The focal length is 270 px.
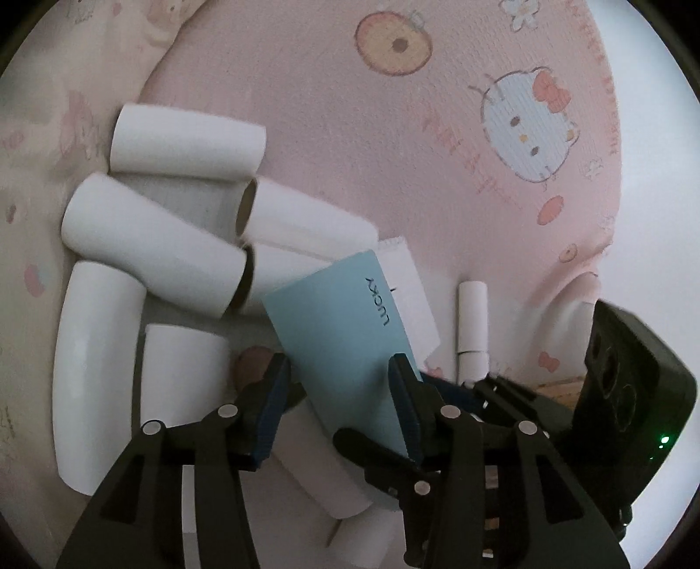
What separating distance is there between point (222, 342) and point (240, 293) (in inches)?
1.16

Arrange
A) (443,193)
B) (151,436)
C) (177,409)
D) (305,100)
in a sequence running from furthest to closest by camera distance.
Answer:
(443,193) > (305,100) > (177,409) > (151,436)

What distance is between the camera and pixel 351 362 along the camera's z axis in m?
0.115

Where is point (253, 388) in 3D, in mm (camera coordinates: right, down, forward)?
(-35, 36, 92)

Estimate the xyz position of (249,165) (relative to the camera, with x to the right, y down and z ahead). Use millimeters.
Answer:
(-62, -81, 149)

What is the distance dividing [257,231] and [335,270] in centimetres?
6.4

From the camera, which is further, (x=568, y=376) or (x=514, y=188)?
(x=568, y=376)

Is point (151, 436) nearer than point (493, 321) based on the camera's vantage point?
Yes

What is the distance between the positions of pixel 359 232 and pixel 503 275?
1.117 feet

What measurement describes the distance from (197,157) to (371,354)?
146 millimetres

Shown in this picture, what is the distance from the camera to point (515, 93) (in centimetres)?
19.4

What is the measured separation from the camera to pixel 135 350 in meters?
0.096

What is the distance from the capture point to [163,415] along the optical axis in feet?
0.294

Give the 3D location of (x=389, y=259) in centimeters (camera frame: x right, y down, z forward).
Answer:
(4.2, -3.3, 26.3)

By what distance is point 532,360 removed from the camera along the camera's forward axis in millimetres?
506

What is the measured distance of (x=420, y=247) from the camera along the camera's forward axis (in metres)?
0.315

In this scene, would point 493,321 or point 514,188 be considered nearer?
point 514,188

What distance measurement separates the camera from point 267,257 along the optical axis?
14.4cm

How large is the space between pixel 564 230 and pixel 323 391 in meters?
0.503

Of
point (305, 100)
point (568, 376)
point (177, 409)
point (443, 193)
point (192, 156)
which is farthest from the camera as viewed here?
point (568, 376)

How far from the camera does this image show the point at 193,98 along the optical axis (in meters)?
0.151

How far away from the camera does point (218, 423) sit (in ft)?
0.230

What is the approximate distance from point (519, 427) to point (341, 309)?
0.276ft
